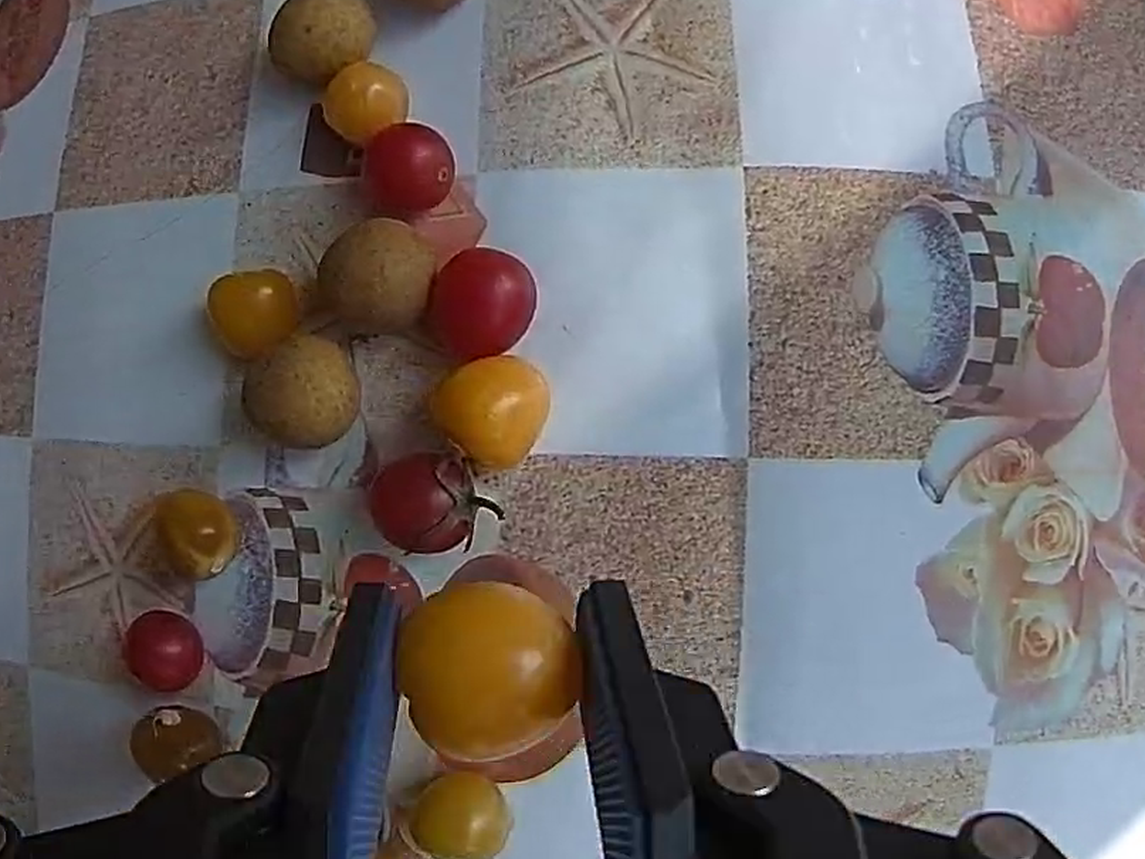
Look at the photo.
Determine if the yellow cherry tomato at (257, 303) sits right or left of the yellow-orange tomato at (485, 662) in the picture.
left
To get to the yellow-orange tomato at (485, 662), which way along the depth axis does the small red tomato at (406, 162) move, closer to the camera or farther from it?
closer
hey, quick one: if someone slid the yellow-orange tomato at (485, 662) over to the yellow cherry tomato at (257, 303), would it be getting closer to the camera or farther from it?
farther
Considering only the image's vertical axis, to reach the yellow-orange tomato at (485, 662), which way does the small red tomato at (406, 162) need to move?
down
